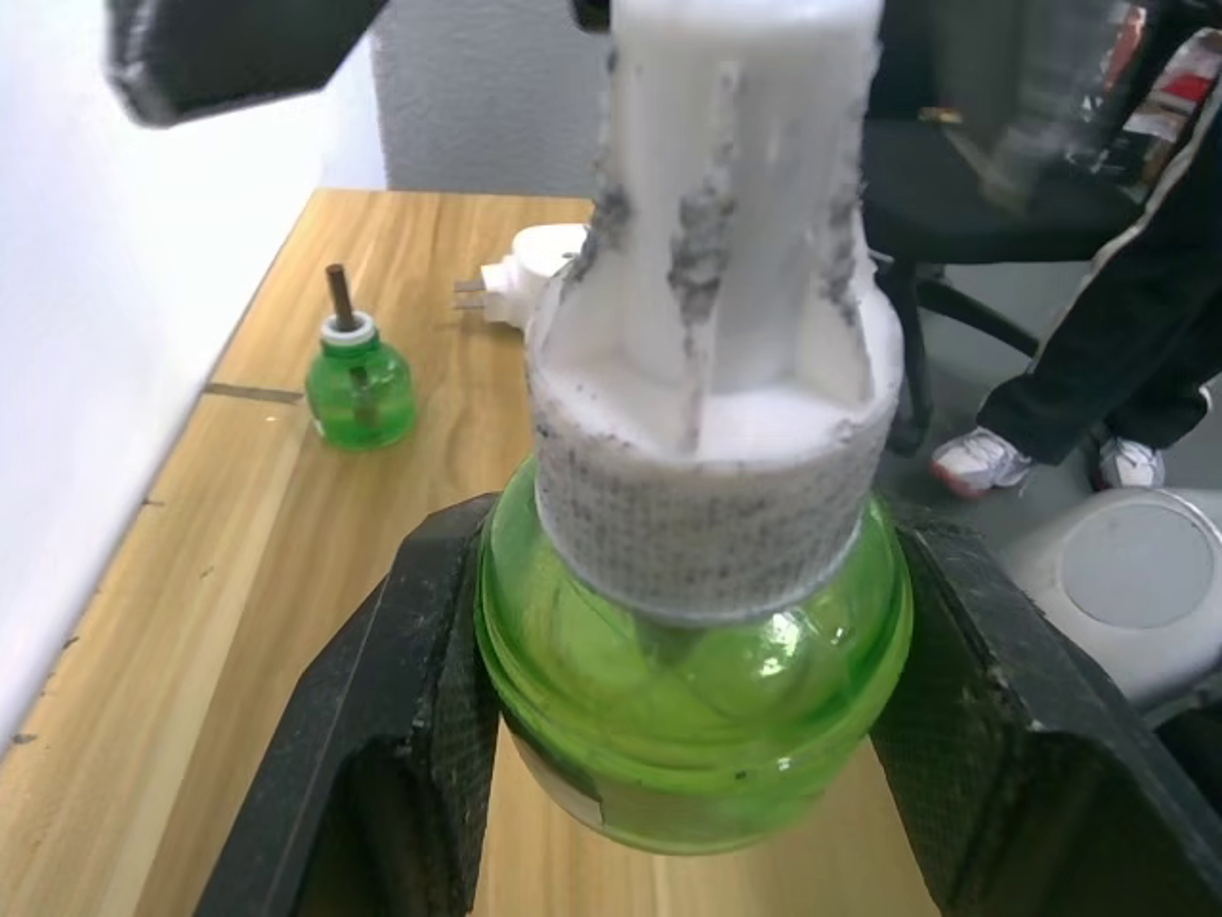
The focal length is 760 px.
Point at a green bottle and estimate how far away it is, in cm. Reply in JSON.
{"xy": [680, 740], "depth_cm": 6.1}
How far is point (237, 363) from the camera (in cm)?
39.3
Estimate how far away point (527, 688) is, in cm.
6.5
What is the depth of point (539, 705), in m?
0.064
